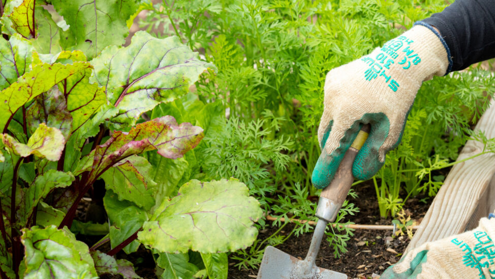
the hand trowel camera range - 94.9 cm
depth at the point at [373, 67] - 92.6 cm
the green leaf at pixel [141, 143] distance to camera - 83.5 cm
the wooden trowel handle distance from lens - 92.4 cm
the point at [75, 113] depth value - 86.4 cm
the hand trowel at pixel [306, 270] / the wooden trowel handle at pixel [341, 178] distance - 11.7 cm
